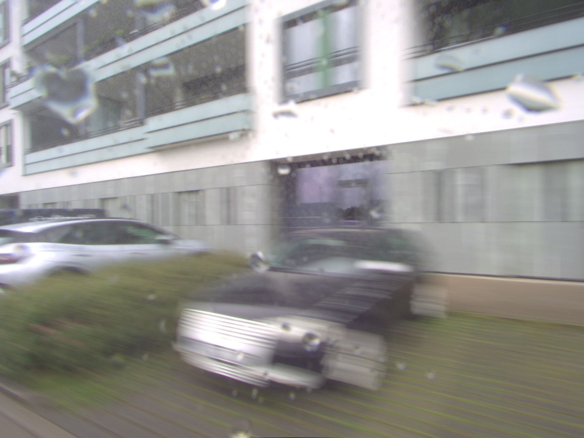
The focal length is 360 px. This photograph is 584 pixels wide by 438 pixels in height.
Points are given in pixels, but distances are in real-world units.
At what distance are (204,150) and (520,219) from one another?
9.99 metres

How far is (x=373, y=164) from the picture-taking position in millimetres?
10798

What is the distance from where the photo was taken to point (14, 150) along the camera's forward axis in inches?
845

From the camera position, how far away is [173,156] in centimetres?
1394

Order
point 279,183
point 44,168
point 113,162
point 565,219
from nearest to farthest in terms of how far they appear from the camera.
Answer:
1. point 565,219
2. point 279,183
3. point 113,162
4. point 44,168

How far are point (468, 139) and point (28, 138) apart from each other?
76.7 feet

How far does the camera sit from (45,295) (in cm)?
375

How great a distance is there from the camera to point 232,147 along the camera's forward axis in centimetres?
1231

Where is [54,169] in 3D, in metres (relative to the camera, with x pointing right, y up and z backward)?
(-12.72, 2.55, -19.25)

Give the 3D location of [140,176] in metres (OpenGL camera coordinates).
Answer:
(-6.34, 1.70, -15.08)

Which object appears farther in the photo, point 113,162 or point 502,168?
point 113,162

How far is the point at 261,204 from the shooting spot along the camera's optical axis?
11.7 m

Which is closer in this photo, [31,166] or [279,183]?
[279,183]

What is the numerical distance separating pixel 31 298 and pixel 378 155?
9.41 meters

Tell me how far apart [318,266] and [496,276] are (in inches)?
204

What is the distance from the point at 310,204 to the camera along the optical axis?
11873 millimetres

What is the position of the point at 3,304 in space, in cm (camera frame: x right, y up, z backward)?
(-309, -88, -383)

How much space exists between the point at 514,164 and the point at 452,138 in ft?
4.75

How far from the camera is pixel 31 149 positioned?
21.1 metres

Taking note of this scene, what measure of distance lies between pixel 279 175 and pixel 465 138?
5.89 m

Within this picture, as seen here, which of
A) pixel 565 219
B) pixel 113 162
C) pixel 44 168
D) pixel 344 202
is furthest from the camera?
pixel 44 168

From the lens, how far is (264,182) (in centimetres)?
1162
